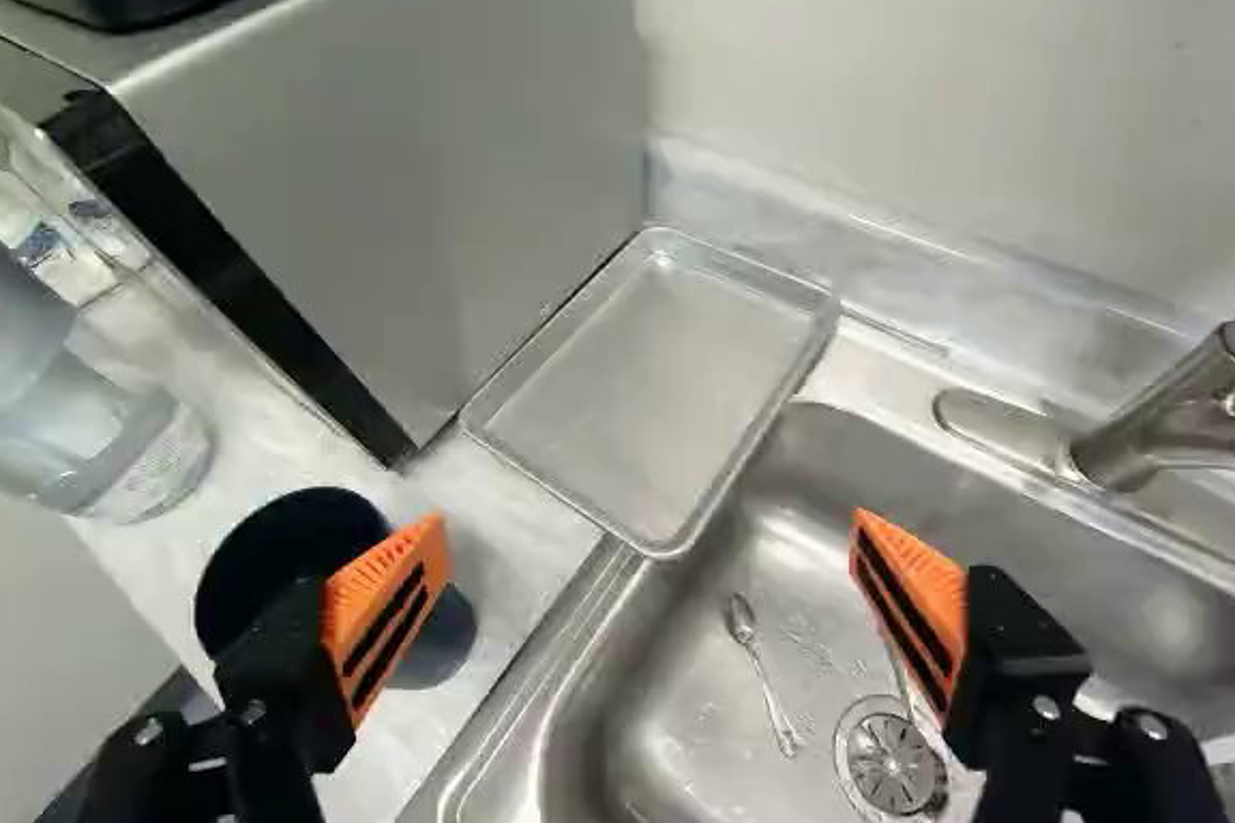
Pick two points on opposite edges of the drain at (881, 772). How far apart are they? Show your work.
Real span: about 9.7 cm
Edges: (847, 796), (927, 741)
Apparent span = sqrt((927 - 847)^2 + (796 - 741)^2) = 97 px
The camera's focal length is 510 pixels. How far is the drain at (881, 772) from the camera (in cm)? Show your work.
Depth = focal length * real span / apparent span = 510 * 9.7 / 97 = 51.0 cm
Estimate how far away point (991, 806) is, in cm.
8.6
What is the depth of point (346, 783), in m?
0.333
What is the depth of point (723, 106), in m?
0.488
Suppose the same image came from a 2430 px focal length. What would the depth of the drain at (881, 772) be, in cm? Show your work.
Depth = focal length * real span / apparent span = 2430 * 9.7 / 97 = 243.0 cm
